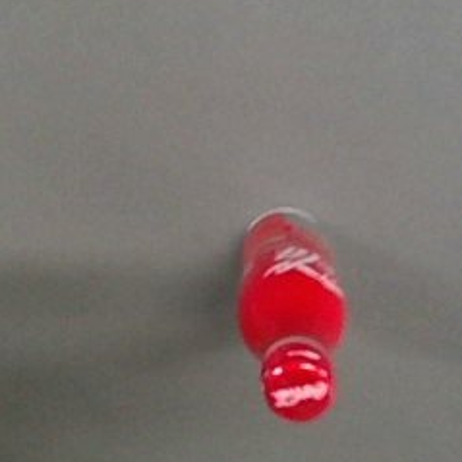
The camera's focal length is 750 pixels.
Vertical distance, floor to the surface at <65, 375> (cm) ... 0.0
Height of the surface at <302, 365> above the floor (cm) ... 19.7
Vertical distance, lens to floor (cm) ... 43.9
